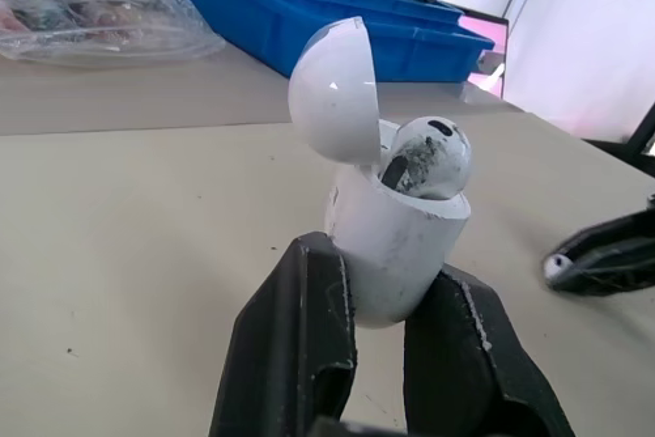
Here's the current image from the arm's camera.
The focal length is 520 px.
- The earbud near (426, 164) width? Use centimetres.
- about 1.2 cm
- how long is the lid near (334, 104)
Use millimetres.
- about 20 mm
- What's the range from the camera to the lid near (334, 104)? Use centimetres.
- about 7.0 cm
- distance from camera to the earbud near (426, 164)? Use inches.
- about 3.0 in
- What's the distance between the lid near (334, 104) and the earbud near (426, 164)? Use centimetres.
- about 1.7 cm
